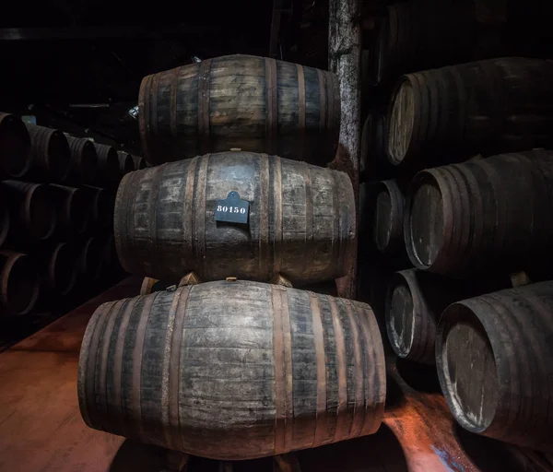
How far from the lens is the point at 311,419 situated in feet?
5.50

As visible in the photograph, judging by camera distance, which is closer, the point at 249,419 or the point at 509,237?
the point at 249,419

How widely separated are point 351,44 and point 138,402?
2945mm

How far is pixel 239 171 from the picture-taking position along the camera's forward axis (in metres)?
2.10

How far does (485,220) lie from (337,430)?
56.7 inches

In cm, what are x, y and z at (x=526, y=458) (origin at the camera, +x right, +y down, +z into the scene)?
(134, 119, 202)

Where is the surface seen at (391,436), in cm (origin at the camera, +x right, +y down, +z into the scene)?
(73, 127, 239)

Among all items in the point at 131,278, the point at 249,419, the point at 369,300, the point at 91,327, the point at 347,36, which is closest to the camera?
the point at 249,419

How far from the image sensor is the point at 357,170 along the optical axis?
3113mm

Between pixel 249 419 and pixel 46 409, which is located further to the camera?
pixel 46 409

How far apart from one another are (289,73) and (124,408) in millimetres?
2105

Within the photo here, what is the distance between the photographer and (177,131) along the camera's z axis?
239cm

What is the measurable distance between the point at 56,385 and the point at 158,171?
2029 mm

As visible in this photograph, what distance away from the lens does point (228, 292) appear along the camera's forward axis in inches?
73.2

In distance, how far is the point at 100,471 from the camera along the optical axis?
81.1 inches

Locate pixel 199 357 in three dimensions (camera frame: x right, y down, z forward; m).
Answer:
(-0.34, 0.54, 1.67)

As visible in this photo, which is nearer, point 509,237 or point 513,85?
point 509,237

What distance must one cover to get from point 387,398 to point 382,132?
2.52 m

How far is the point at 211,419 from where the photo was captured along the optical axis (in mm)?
1618

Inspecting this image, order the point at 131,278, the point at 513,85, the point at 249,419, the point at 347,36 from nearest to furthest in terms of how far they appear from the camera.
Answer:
the point at 249,419
the point at 513,85
the point at 347,36
the point at 131,278

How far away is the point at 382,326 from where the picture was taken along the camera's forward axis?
387 centimetres

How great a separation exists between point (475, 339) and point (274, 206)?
4.23 ft

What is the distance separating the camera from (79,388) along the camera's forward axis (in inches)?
72.2
